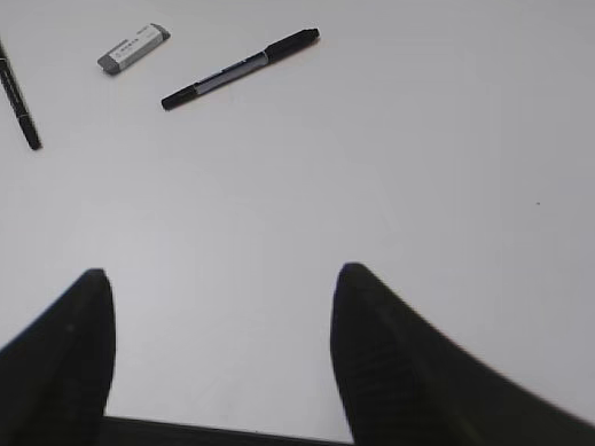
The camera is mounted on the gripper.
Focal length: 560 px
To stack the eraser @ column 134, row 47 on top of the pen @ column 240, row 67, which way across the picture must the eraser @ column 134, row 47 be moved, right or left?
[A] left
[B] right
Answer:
B
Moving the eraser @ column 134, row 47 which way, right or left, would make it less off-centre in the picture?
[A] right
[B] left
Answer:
A
